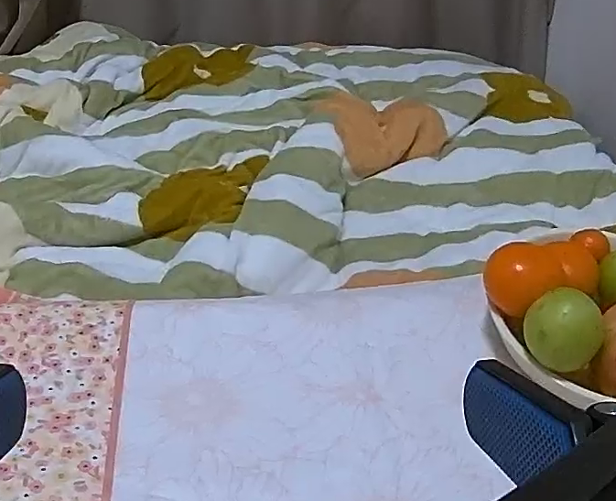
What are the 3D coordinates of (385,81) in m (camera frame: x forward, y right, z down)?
(1.300, 0.154, -0.325)

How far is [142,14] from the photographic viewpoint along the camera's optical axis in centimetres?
147.4

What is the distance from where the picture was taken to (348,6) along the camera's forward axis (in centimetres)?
154.8

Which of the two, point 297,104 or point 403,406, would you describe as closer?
point 403,406

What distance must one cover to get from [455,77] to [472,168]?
0.333 meters

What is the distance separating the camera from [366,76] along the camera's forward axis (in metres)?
1.326

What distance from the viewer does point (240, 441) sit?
0.409m

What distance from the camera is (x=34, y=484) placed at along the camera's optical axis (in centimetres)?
36.8

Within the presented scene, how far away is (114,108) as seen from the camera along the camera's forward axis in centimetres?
117.5

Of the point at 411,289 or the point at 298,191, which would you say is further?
the point at 298,191

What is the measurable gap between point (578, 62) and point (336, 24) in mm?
572

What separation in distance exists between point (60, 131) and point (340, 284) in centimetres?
53.6

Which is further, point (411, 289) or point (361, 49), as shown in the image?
point (361, 49)

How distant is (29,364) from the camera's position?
17.52 inches

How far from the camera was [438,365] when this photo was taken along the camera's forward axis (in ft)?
1.545

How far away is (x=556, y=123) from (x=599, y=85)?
0.832 ft

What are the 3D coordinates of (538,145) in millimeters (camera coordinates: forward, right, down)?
(1105, 392, -173)
